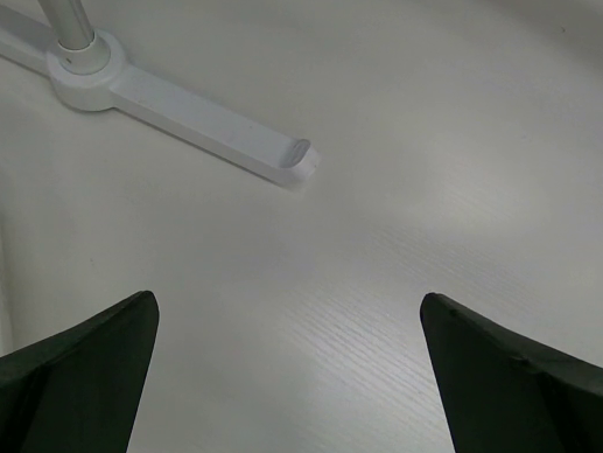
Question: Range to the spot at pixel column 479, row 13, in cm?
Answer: 40.9 cm

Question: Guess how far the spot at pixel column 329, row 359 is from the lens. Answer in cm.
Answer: 31.0 cm

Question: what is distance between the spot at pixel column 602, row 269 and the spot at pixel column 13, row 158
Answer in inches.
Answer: 17.8 in

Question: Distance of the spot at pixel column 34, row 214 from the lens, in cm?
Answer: 32.4 cm

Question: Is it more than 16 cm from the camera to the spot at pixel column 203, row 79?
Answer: yes

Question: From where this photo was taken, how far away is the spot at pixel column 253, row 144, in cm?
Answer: 33.1 cm

